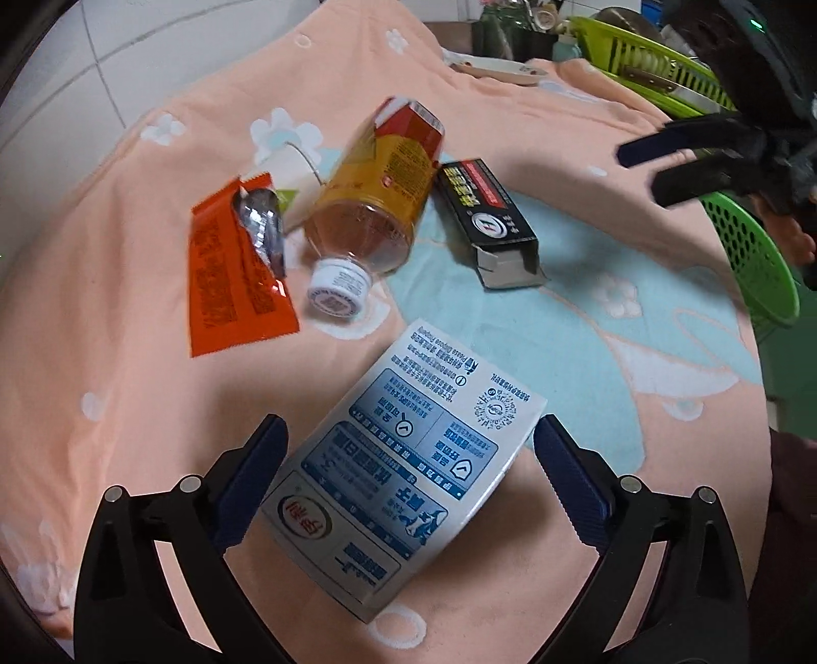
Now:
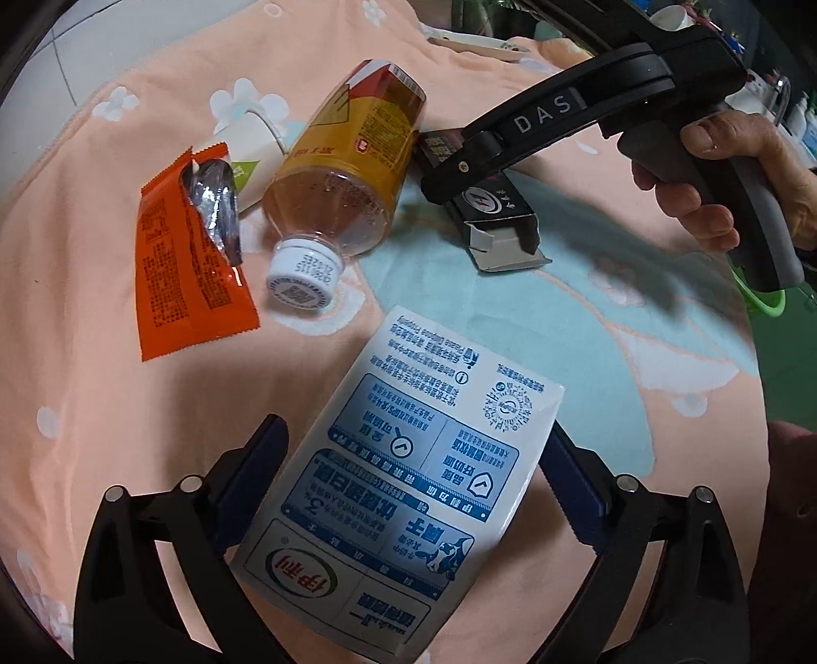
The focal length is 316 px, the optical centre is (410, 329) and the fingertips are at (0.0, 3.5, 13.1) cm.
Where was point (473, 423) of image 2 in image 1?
[464, 418]
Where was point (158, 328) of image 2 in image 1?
[208, 329]
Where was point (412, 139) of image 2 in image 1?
[432, 171]
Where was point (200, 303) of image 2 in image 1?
[248, 309]
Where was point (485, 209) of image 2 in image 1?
[491, 233]
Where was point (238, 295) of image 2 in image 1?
[281, 304]
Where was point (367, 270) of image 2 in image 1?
[393, 286]
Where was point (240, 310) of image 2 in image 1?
[282, 316]
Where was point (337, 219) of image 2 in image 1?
[366, 243]
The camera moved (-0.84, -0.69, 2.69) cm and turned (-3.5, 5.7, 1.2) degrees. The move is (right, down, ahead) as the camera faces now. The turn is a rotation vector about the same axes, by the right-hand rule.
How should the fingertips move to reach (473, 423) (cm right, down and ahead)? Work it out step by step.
Same point in image 1: (464, 418)
Lens distortion: small
Corrected for the turn = (464, 418) rotated by (3.5, -5.7, -1.2) degrees = (433, 396)
Disparity in x = 433 - 473 = -40 px
Pixels from centre = 433 - 410 = 23 px
Depth = (focal length × move right - pixels from centre × move ahead) / disparity = (316 × (-0.84) - 23 × 2.69) / (-40) = (-265.44 - 61.87) / (-40) = -327.31 / (-40) = 8.2 cm
Right of the camera = (x - centre x) × depth / focal length = (473 - 410) × 8.2 / 316 = 1.6 cm
Down from the camera = (y - centre y) × depth / focal length = (423 - 329) × 8.2 / 316 = 2.4 cm
Offset = (right, down, depth) - fingertips = (1.6, 2.4, 8.2) - (0.0, 3.5, 13.1) = (1.6, -1.1, -4.9) cm
Would the fingertips close on that exact spot? no
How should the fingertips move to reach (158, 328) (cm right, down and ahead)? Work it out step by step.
Same point in image 1: (208, 329)
Lens distortion: significant, but it mostly cancels in the depth
Corrected for the turn = (208, 329) rotated by (3.5, -5.7, -1.2) degrees = (160, 314)
Disparity in y = 314 - 328 = -14 px
Pixels from centre = 314 - 329 = -15 px
Depth = (focal length × move down - pixels from centre × move ahead) / disparity = (316 × (-0.69) - (-15) × 2.69) / (-14) = (-218.04 - (-40.35)) / (-14) = -177.69 / (-14) = 12.7 cm
Right of the camera ≈ -13.3 cm
Down from the camera ≈ -0.1 cm
Offset = (right, down, depth) - fingertips = (-13.3, -0.1, 12.7) - (0.0, 3.5, 13.1) = (-13.3, -3.6, -0.4) cm
Would the fingertips close on that exact spot? no
